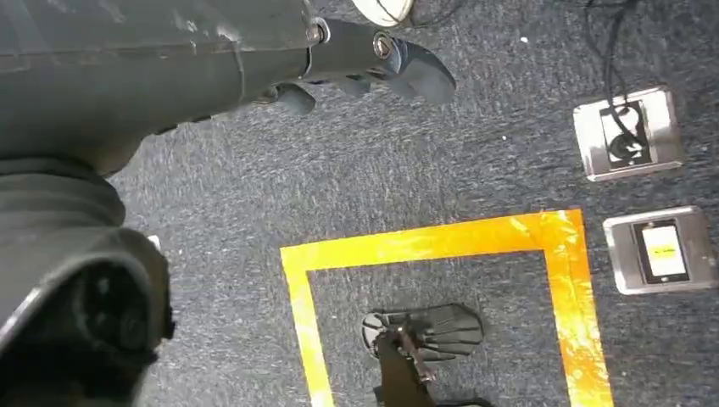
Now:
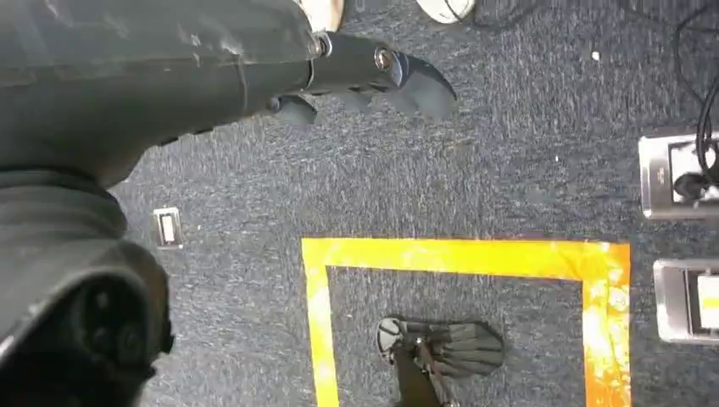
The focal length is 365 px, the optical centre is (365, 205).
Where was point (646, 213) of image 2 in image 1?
[590, 177]
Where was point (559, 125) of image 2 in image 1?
[501, 107]
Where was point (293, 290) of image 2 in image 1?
[278, 300]
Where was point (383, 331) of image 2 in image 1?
[367, 327]
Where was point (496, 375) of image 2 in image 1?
[478, 353]
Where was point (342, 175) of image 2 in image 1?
[311, 181]
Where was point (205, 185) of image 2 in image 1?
[182, 209]
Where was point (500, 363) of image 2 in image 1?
[480, 341]
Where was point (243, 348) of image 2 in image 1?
[236, 366]
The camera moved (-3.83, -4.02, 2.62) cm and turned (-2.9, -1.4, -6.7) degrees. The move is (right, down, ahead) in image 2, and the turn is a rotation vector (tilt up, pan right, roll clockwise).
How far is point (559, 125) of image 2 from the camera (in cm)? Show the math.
Match in image 1: (501, 107)
Lens distortion: small
Without the rotation = (501, 107) rotated by (2.9, 1.4, 6.7) degrees = (525, 103)
Disparity in x = 525 - 559 = -34 px
Pixels from centre = 525 - 365 = 160 px
Depth = (focal length * move right - pixels from centre * move ahead) / disparity = (365 * (-3.83) - 160 * 2.62) / (-34) = (-1397.95 - 419.2) / (-34) = -1817.15 / (-34) = 53.4 cm
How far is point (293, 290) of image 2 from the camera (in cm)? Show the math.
Match in image 1: (278, 300)
Lens distortion: small
Without the rotation = (278, 300) rotated by (2.9, 1.4, 6.7) degrees = (279, 270)
Disparity in y = 270 - 290 = -20 px
Pixels from centre = 270 - 205 = 65 px
Depth = (focal length * move down - pixels from centre * move ahead) / disparity = (365 * (-4.02) - 65 * 2.62) / (-20) = (-1467.3 - 170.3) / (-20) = -1637.6 / (-20) = 81.9 cm
